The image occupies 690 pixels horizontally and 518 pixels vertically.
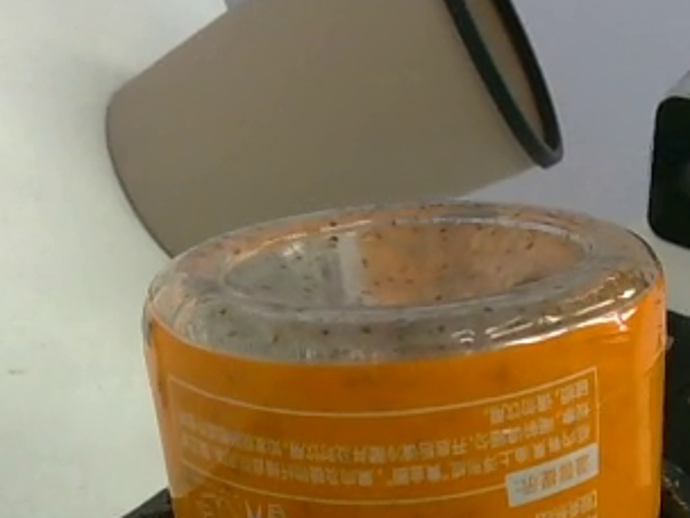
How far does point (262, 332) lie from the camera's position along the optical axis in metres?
0.092

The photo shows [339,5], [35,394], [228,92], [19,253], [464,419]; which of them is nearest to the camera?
[464,419]

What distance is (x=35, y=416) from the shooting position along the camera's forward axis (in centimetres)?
43.8

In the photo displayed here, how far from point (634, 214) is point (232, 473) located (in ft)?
2.401

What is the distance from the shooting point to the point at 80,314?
502mm

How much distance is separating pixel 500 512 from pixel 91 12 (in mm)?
629

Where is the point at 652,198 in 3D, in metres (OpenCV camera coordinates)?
(0.078, -0.016, 0.219)

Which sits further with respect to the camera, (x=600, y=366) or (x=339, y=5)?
(x=339, y=5)

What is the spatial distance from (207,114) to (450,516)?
50.2 cm

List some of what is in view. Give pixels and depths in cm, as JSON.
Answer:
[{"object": "bin", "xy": [312, 78], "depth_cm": 53.3}]

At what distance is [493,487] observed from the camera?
8.7 centimetres

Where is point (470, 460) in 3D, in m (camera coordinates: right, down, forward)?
(0.012, 0.020, 0.086)

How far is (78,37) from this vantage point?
628 millimetres

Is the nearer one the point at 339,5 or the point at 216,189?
the point at 339,5

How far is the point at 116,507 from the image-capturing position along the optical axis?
0.453m

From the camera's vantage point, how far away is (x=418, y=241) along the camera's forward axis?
0.133 meters

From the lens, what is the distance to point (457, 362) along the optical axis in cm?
8.4

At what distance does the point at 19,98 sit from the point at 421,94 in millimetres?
227
